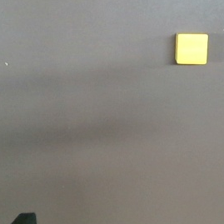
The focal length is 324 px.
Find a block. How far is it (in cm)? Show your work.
Location: (192, 49)
Edge pixels: (175, 49), (207, 49)
Apparent span = 207 - 175 = 32 px
True span ~ 5.4 cm
Depth = focal length * true span / apparent span = 324 * 5.4 / 32 = 54.7 cm
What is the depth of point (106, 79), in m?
0.598
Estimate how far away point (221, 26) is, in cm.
57.2
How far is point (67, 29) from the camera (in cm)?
57.6
